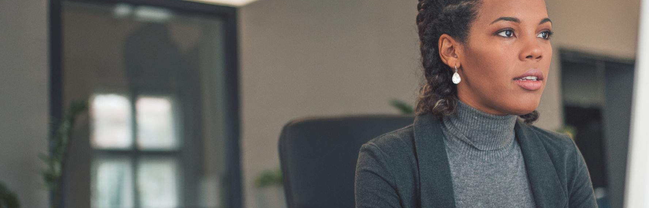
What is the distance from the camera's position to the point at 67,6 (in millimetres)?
4082

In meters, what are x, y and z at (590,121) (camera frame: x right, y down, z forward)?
(2.16, 0.14, 5.94)

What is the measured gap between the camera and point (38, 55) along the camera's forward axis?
3840mm

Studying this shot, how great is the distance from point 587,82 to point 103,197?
12.5ft

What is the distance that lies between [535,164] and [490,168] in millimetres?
65

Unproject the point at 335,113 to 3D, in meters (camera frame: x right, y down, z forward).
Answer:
(0.07, 0.06, 4.56)

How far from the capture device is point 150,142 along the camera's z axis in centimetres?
442

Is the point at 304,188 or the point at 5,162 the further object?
the point at 5,162

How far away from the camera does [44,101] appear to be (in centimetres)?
385

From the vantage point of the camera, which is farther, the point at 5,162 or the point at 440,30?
the point at 5,162

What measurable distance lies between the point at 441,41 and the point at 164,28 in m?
3.62

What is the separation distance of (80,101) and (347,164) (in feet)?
7.90

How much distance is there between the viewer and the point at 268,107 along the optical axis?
4.50 m

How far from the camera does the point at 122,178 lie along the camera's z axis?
14.1ft

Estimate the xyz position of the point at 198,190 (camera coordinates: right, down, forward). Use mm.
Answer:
(-746, 516, 4523)

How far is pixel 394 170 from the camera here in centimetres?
106

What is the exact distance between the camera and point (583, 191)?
1146 mm

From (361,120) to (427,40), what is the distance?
1.50 feet

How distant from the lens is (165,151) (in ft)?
14.6

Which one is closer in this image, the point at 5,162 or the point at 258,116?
the point at 5,162

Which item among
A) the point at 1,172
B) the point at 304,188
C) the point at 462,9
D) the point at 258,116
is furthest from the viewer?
the point at 258,116

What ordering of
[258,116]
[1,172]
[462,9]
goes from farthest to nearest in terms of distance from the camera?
1. [258,116]
2. [1,172]
3. [462,9]

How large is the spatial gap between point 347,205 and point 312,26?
3.23 meters
